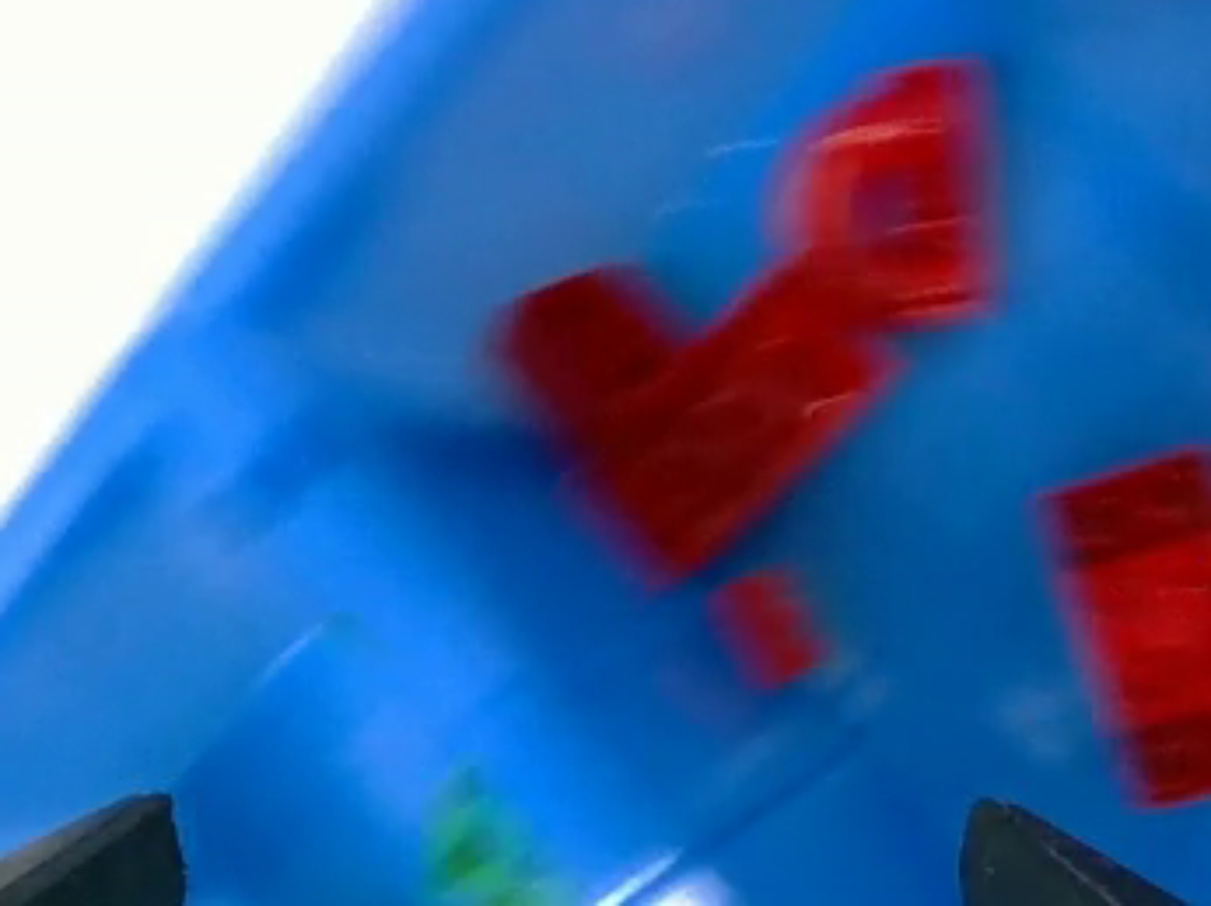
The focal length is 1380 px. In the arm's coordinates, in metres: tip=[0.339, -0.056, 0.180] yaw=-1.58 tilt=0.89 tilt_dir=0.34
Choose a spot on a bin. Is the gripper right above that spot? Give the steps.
Bin: at (274, 533)
Spot straight below the gripper: (884, 712)
Gap right in the image ≈ -0.074 m
Gap up in the image ≈ 0.035 m
Image right, in the arm's axes = (cos(yaw), sin(yaw)) = (cos(-1.58), sin(-1.58)) = (-0.009, -1.000)
Image up, in the arm's axes = (-sin(yaw), cos(yaw)) = (1.000, -0.009)
Move = gap right · image right + gap up · image up = -0.074 · (-0.009, -1.000) + 0.035 · (1.000, -0.009) = (0.036, 0.074) m
New position = tip + move = (0.339, -0.056) + (0.036, 0.074) = (0.375, 0.018) m
Distance to move = √(0.036² + 0.074²) = 0.082 m
Lined up (within 0.02 m)? 0.082 ≥ 0.02, so no
